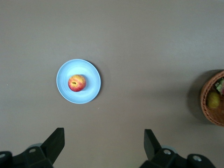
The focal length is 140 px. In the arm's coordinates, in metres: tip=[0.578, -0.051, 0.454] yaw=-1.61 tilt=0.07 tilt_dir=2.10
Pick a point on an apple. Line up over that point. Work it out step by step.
Apple: pixel (77, 82)
Going straight down, the gripper lands at: (116, 86)
Gap right in the picture ≈ -0.160 m
Gap up in the picture ≈ 0.025 m
Picture right, in the arm's axes = (cos(yaw), sin(yaw)) = (cos(-1.61), sin(-1.61)) = (-0.039, -0.999)
Picture up, in the arm's axes = (-sin(yaw), cos(yaw)) = (0.999, -0.039)
Move = gap right × picture right + gap up × picture up = -0.160 × (-0.039, -0.999) + 0.025 × (0.999, -0.039) = (0.031, 0.159) m
Target = tip + move = (0.578, -0.051) + (0.031, 0.159) = (0.609, 0.108) m
Distance to move = √(0.031² + 0.159²) = 0.162 m
Lined up already (within 0.02 m)? 0.162 ≥ 0.02, so no
